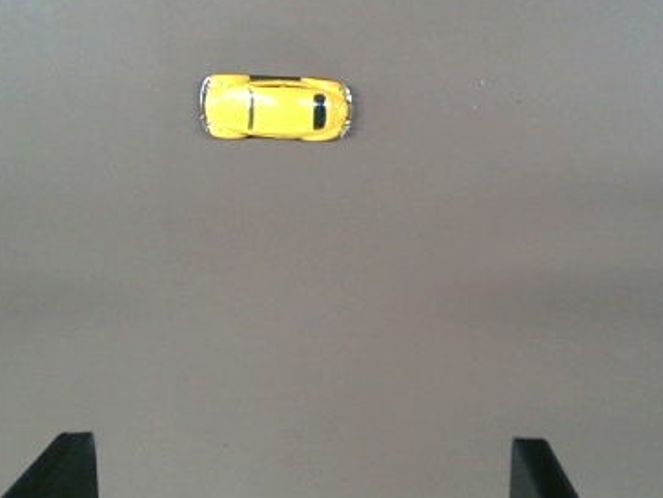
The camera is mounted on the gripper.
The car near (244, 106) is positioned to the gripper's left.
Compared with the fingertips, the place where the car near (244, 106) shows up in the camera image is higher.
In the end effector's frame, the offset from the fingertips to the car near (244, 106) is 6.6 cm to the left, 8.3 cm up and 35.6 cm forward.
